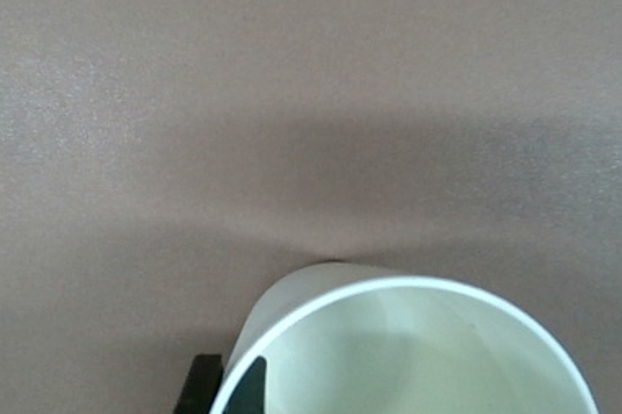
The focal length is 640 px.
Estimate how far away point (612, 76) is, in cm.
19.8
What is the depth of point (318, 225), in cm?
19.8
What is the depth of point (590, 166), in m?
0.20
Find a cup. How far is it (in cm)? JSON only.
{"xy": [429, 365], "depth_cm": 19.2}
